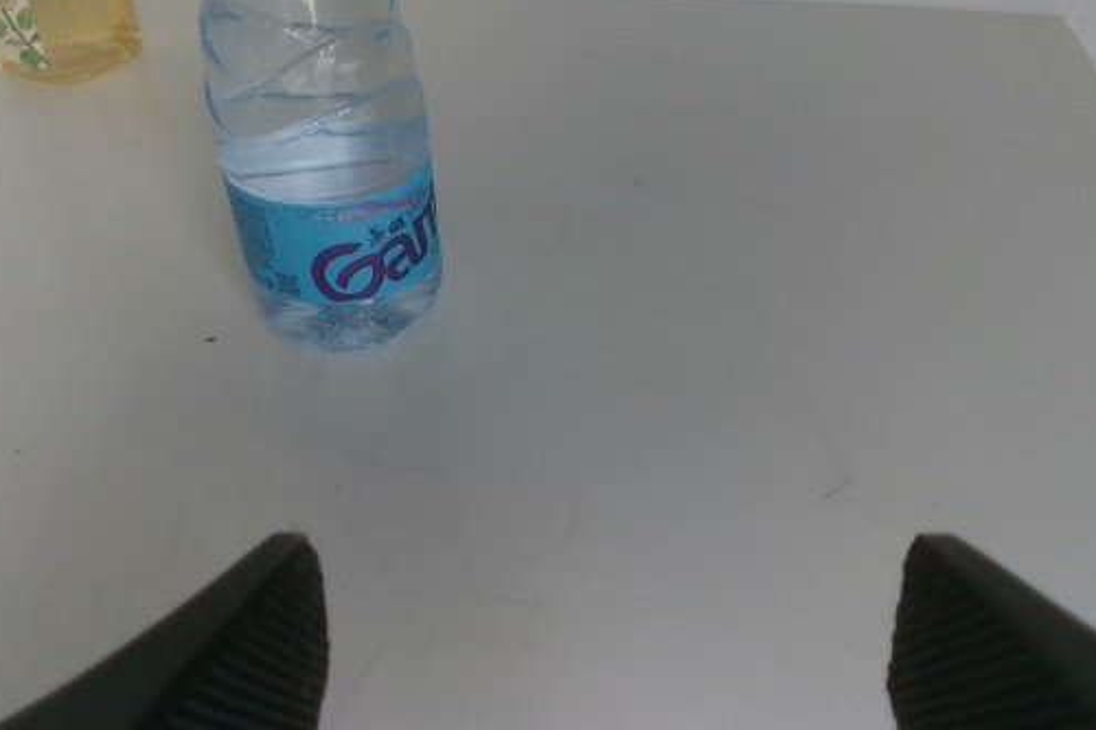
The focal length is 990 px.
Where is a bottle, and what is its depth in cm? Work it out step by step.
Pixel: (316, 106)
Edges: (219, 152), (426, 130)
Apparent size = sqrt((426 - 219)^2 + (152 - 130)^2) = 208 px
Real size: about 6.1 cm
Distance from the camera = focal length * real size / apparent size = 990 * 6.1 / 208 = 29.0 cm
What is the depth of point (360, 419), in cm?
32.0
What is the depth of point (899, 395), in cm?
33.2
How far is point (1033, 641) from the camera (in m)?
0.09
